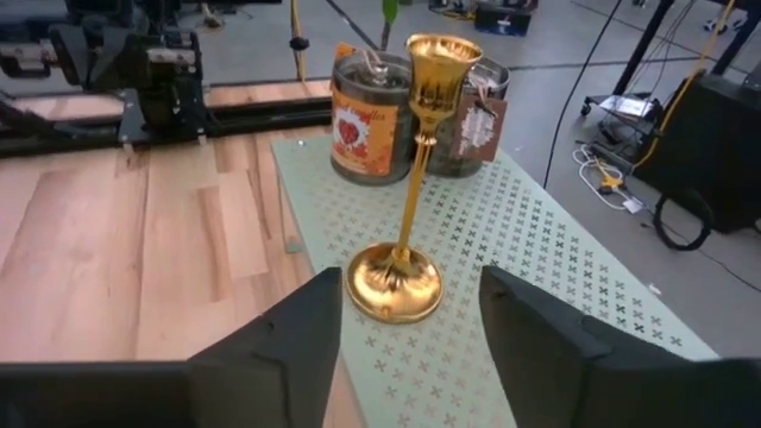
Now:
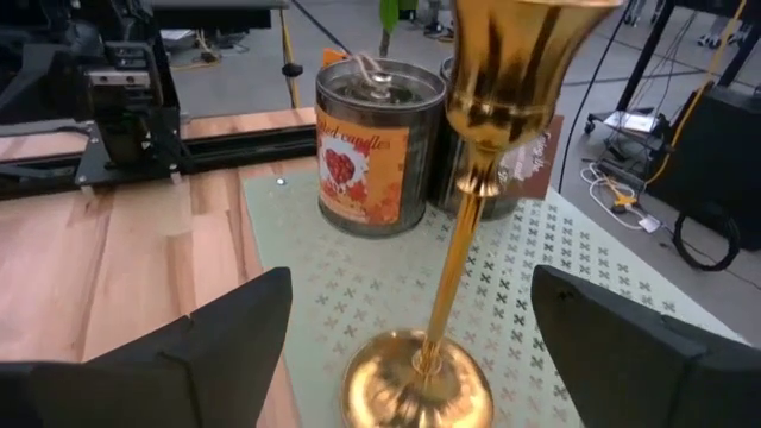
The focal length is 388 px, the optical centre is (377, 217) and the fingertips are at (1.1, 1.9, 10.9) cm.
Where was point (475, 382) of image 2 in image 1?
[430, 269]
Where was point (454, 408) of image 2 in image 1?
[416, 282]
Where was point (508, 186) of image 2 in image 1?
[468, 150]
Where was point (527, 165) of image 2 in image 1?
[481, 136]
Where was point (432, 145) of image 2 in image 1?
[414, 120]
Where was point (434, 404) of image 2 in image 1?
[404, 276]
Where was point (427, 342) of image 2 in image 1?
[400, 243]
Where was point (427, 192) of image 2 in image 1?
[411, 153]
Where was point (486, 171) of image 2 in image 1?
[430, 132]
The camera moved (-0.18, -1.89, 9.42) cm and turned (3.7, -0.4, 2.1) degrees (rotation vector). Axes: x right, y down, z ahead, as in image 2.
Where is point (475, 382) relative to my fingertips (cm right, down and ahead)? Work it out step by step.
In image 1: (430, 269)
Lens distortion: small
Corrected for the turn = (430, 269) rotated by (-3.7, 0.4, -2.1) degrees = (436, 293)
Disparity in y = 293 − 382 = -89 px
Pixels from centre = 293 − 217 = 76 px
Depth = (focal length × move down − pixels from centre × move ahead) / disparity = (388 × (-1.89) − 76 × 9.42) / (-89) = (-733.32 − 715.92) / (-89) = -1449.24 / (-89) = 16.3 cm
Right of the camera = (x − centre x) × depth / focal length = (475 − 377) × 16.3 / 388 = 4.1 cm
Down from the camera = (y − centre y) × depth / focal length = (382 − 217) × 16.3 / 388 = 6.9 cm
From the fingertips = (right, down, depth) − fingertips = (4.1, 6.9, 16.3) − (1.1, 1.9, 10.9) = (3.0, 5.0, 5.4) cm
Between the fingers? no
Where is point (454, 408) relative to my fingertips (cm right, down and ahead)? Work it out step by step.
In image 1: (416, 282)
Lens distortion: small
Corrected for the turn = (416, 282) rotated by (-3.7, 0.4, -2.1) degrees = (422, 307)
Disparity in y = 307 − 408 = -101 px
Pixels from centre = 307 − 217 = 90 px
Depth = (focal length × move down − pixels from centre × move ahead) / disparity = (388 × (-1.89) − 90 × 9.42) / (-101) = (-733.32 − 847.8) / (-101) = -1581.12 / (-101) = 15.7 cm
Right of the camera = (x − centre x) × depth / focal length = (454 − 377) × 15.7 / 388 = 3.1 cm
Down from the camera = (y − centre y) × depth / focal length = (408 − 217) × 15.7 / 388 = 7.7 cm
From the fingertips = (right, down, depth) − fingertips = (3.1, 7.7, 15.7) − (1.1, 1.9, 10.9) = (2.0, 5.8, 4.8) cm
Between the fingers? no
